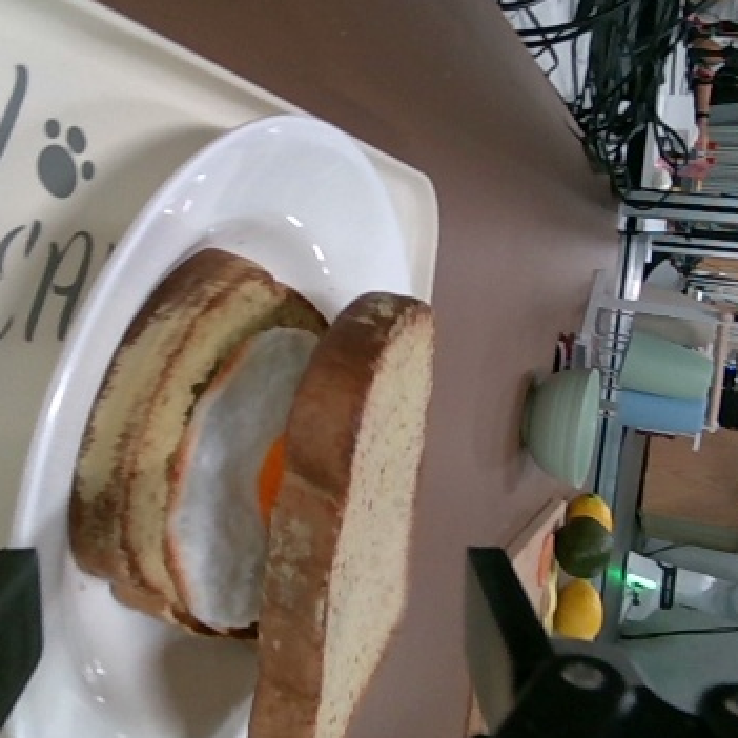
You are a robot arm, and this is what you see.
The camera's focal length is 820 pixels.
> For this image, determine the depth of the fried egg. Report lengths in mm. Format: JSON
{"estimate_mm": 230}
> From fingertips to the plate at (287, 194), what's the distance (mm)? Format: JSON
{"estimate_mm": 147}
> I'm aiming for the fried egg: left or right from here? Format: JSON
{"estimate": "left"}
